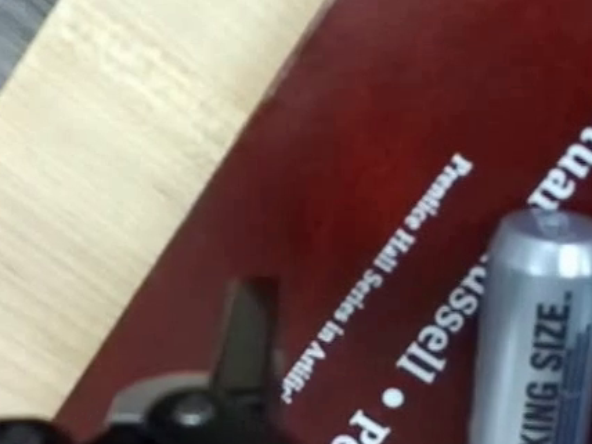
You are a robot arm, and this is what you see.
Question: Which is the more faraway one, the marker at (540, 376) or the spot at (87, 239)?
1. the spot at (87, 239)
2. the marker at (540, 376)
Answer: 1.

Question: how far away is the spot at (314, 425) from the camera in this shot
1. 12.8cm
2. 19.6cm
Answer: 2.

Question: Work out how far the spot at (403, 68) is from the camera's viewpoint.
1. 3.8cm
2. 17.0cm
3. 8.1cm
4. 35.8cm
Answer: 2.

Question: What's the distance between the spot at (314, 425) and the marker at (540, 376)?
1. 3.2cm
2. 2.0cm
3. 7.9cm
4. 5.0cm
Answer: 4.

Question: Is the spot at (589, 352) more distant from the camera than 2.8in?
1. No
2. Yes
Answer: 2.

